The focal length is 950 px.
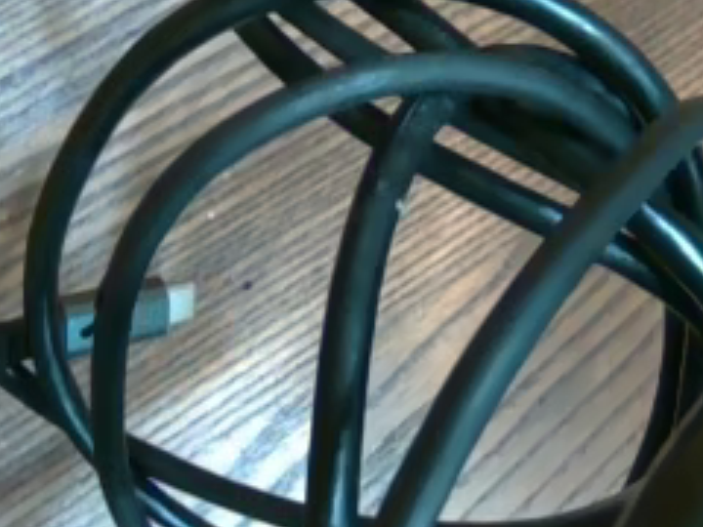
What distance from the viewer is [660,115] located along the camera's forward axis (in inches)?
3.83

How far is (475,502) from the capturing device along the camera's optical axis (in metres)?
0.242

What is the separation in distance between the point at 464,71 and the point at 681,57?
176 millimetres

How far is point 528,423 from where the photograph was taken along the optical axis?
0.246 metres

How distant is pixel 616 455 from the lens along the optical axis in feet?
0.854

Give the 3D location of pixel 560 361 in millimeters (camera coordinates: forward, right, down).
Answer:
(248, 54, 26)

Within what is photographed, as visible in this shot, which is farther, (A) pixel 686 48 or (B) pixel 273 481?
(A) pixel 686 48

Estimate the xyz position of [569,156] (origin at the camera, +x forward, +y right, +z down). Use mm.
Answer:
(107, 24, -12)

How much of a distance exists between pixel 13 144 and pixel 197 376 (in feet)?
0.202

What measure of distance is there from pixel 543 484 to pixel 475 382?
0.584ft

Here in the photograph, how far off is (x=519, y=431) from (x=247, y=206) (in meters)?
0.094

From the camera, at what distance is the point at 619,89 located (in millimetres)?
105

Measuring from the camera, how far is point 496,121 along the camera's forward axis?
0.107 m

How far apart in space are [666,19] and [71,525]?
0.191m

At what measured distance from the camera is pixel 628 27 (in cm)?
24.5

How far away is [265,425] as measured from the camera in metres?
0.215

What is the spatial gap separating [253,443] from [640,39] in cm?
14.0

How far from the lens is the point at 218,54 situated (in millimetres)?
202

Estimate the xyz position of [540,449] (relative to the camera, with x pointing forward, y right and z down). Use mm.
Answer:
(249, 50, 49)
